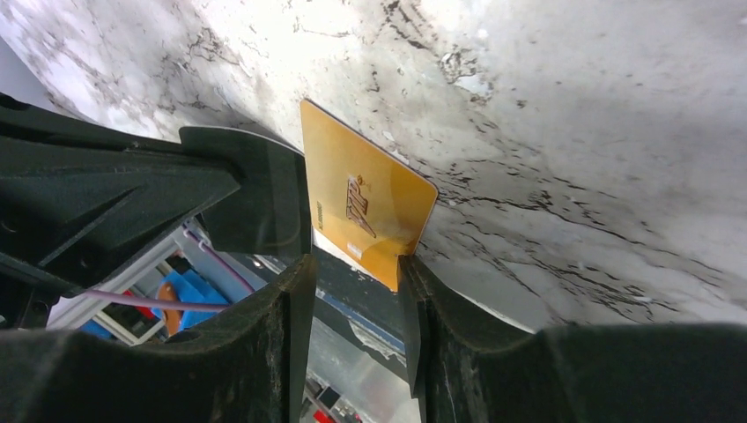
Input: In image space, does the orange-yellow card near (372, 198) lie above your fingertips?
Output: yes
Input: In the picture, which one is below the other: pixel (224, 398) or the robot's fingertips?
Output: pixel (224, 398)
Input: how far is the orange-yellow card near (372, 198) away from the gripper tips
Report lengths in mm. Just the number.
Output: 28
